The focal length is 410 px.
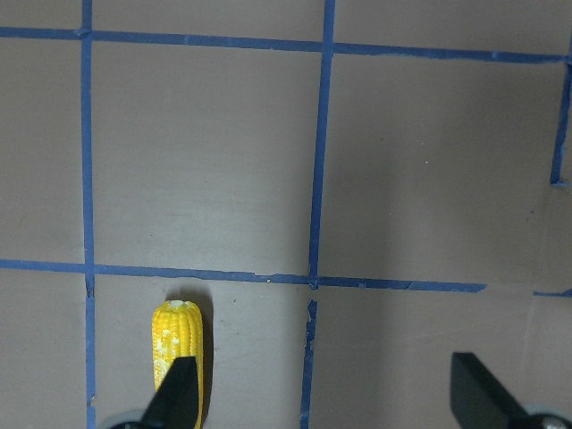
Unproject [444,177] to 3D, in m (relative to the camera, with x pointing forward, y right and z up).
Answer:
(0.427, 0.161, 0.040)

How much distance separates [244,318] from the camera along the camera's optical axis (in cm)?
44.9

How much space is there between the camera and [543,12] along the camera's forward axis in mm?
403

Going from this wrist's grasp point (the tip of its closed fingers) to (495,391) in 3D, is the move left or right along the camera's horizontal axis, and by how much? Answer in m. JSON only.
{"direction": "right", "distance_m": 0.046}

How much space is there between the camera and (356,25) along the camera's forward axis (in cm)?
40.6

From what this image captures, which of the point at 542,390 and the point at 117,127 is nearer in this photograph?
the point at 117,127

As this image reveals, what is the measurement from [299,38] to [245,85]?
0.070 metres

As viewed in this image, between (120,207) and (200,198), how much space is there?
85 millimetres

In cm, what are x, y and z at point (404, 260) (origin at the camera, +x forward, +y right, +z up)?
(44.0, 12.3, -4.7)

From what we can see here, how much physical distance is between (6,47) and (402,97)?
0.398m

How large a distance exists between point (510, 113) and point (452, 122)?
5.9cm

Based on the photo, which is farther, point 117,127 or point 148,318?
point 148,318

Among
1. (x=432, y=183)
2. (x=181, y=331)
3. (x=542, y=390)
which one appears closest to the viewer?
(x=181, y=331)

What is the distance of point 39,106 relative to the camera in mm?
418

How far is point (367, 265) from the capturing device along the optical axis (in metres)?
0.441

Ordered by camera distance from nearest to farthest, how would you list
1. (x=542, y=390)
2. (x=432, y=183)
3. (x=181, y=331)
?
1. (x=181, y=331)
2. (x=432, y=183)
3. (x=542, y=390)

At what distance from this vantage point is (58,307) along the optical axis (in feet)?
1.469

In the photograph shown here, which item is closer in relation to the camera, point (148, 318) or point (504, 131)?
point (504, 131)

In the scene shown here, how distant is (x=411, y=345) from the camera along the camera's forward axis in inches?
17.85

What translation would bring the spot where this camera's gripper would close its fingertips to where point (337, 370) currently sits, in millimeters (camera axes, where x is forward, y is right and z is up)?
(297, 42, -113)

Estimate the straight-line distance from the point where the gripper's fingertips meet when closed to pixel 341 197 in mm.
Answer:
284

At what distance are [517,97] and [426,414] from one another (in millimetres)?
353

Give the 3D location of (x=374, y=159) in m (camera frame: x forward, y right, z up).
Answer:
(0.425, 0.088, 0.058)

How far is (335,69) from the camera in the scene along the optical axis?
41.2 centimetres

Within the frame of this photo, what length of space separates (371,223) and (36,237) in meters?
0.353

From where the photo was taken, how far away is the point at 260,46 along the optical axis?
409 millimetres

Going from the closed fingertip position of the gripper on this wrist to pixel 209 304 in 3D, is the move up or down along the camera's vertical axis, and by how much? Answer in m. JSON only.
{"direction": "down", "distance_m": 0.038}
